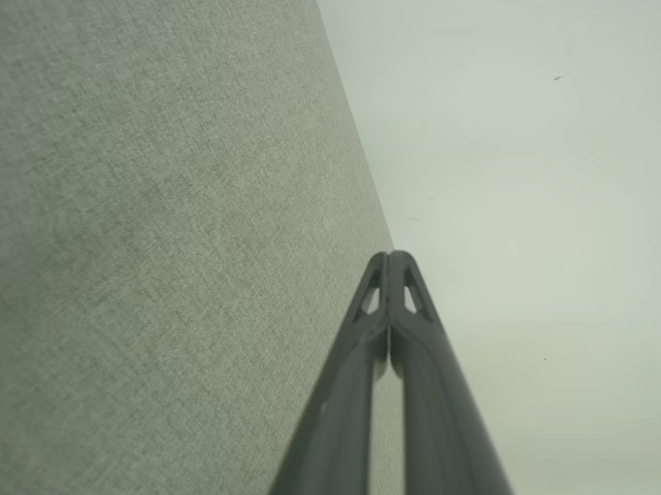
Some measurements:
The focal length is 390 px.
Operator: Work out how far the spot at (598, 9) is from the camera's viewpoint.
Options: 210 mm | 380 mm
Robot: 380 mm
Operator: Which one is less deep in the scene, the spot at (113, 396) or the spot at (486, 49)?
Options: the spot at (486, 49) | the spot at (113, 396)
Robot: the spot at (113, 396)
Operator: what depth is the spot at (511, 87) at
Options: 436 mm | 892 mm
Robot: 436 mm
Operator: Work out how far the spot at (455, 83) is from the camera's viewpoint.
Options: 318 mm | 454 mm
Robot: 454 mm
